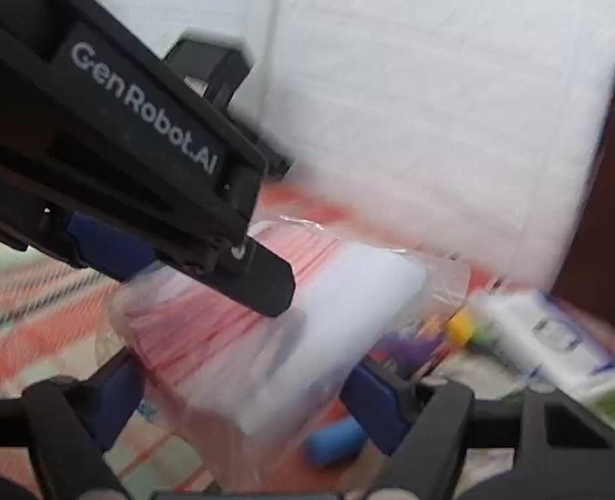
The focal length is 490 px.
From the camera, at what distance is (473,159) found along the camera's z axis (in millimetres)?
461

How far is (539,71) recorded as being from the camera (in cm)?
40.1

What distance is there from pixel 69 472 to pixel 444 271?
1.302 feet

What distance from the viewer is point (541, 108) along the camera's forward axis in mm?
411

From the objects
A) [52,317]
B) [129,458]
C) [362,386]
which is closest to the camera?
[362,386]

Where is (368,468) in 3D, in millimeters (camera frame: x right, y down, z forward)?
(30, 100, 209)

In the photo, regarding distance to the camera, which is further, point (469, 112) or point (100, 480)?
point (469, 112)

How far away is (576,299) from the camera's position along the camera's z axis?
418 mm

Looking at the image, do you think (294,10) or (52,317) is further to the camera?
(294,10)

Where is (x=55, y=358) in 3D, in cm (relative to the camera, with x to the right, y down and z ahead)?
(-12.5, 5.6, 21.9)

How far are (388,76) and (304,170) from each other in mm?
151

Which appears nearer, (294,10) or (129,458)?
(129,458)

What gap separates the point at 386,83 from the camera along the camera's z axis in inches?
19.22

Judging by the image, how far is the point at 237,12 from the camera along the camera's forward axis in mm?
554

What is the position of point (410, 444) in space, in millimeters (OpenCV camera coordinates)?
(17, 31, 73)

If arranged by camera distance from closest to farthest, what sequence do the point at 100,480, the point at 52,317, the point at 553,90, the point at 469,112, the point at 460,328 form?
1. the point at 100,480
2. the point at 52,317
3. the point at 460,328
4. the point at 553,90
5. the point at 469,112

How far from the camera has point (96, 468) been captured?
61mm

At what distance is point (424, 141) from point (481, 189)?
7.5 centimetres

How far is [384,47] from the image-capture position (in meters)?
0.478

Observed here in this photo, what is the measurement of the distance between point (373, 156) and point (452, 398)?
44.9cm

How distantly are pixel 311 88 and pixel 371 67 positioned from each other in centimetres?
7.7

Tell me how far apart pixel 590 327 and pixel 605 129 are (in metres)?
0.175

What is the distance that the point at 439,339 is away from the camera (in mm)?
281
